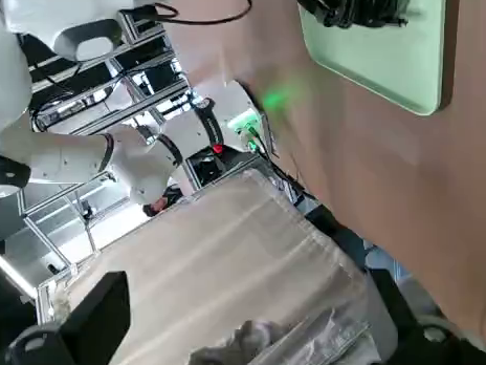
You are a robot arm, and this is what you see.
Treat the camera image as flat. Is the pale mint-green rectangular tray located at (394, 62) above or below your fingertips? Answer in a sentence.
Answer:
In the camera image, the pale mint-green rectangular tray located at (394, 62) is above the fingertips.
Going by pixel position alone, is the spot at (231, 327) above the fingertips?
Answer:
No.
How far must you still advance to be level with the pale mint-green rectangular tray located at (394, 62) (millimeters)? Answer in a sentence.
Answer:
For the fingertips to be even with the pale mint-green rectangular tray located at (394, 62), the arm must advance 381 millimeters.
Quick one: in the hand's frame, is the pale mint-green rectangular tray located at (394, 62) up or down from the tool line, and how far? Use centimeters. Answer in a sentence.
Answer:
The up/down move of the end effector in its own frame that lines it up with the pale mint-green rectangular tray located at (394, 62) is 9.8 centimeters up.
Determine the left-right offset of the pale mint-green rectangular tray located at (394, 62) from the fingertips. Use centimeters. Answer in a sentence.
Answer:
Taken left-right from the claw, the pale mint-green rectangular tray located at (394, 62) is located 16.3 centimeters right.
